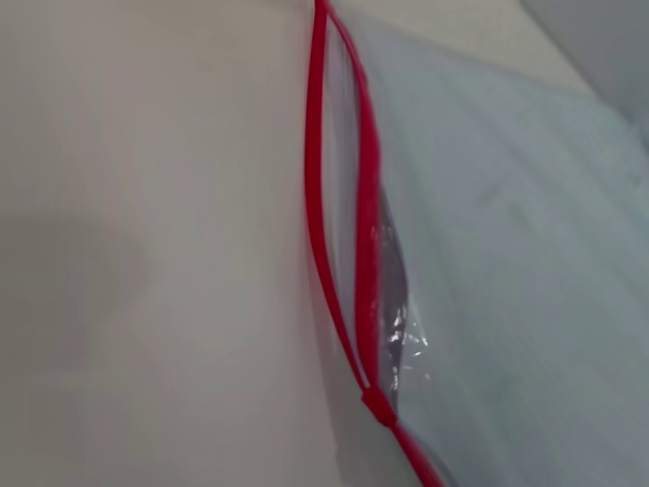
Give me the range from the camera to the surface at (264, 118). I need it in m.
=> roughly 0.296 m
Distance between the surface at (35, 56) and the surface at (594, 73) please
I need it in m.
=> roughly 0.351 m
Of the surface at (594, 73) and the surface at (35, 56), which sits deeper in the scene?
=> the surface at (594, 73)
How much farther off is the surface at (628, 133) than the surface at (75, 176) (m)?
=> roughly 0.185 m
Camera distance of the surface at (228, 198) (m)?
=> roughly 0.262 m
Looking at this photo, what's the depth of the surface at (200, 188) (m)?
=> roughly 0.259 m
Could you tell me how far apart the surface at (75, 176) and the surface at (228, 198) really are (m)?
=> roughly 0.060 m
